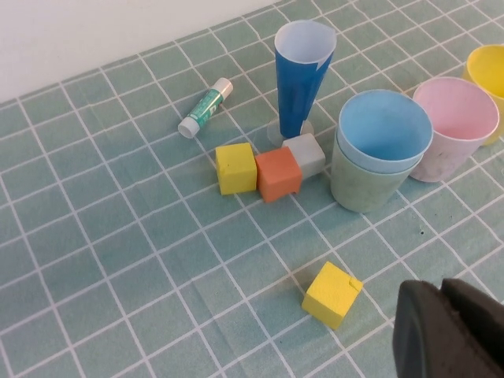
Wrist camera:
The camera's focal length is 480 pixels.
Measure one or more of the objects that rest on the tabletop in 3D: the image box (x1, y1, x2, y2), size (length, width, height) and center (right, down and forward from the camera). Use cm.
1. yellow cube: [302, 261, 363, 329]; [3.8, 3.5, 3.6]; [6.6, 9.2, 40.2] cm
2. pale green cup: [331, 135, 418, 213]; [6.7, 2.2, 7.9]; [9.7, 0.0, 43.8] cm
3. orange cube: [255, 146, 302, 202]; [3.9, 3.7, 3.8]; [2.3, -1.0, 46.6] cm
4. yellow cube: [216, 143, 257, 195]; [3.6, 3.6, 3.8]; [-1.7, -1.7, 46.8] cm
5. white cube: [282, 134, 325, 180]; [3.6, 3.1, 3.1]; [5.2, -3.1, 48.5] cm

